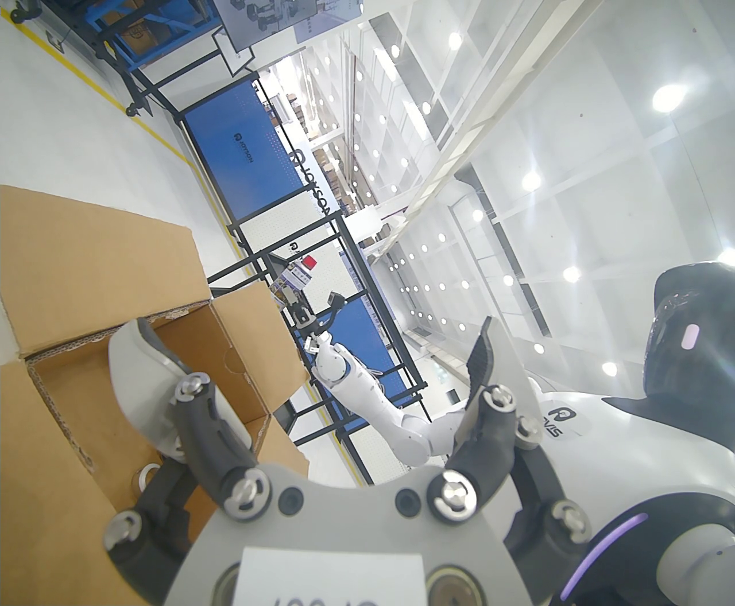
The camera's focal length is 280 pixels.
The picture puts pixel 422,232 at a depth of 24 feet.
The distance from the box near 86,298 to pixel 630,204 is 21 feet.
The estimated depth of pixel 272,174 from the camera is 10 feet.
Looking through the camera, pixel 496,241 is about 20 feet away.
